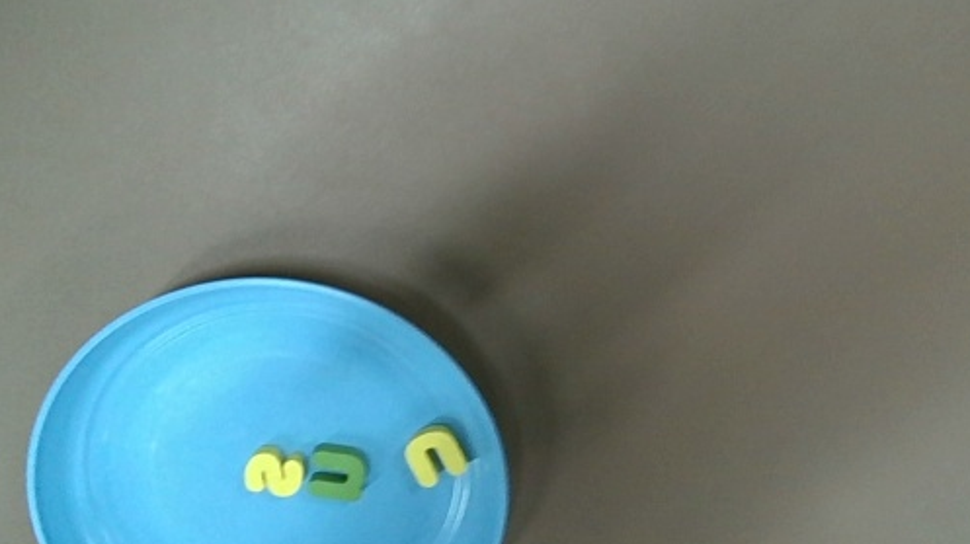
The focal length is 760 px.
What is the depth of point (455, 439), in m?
0.327
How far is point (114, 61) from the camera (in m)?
0.286
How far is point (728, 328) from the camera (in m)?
0.337
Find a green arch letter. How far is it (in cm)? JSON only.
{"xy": [336, 476], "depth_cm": 33.2}
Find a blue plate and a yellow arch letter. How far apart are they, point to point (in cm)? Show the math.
Blue plate: pixel (123, 470), depth ≈ 32.3 cm
Yellow arch letter: pixel (436, 451), depth ≈ 33.4 cm
Gap in the image plane ≈ 13.3 cm
Depth gap = 33.4 - 32.3 = 1.1 cm
Distance = √(gap in the image plane² + depth gap²) = √(13.3² + 1.1²) = 13.3 cm
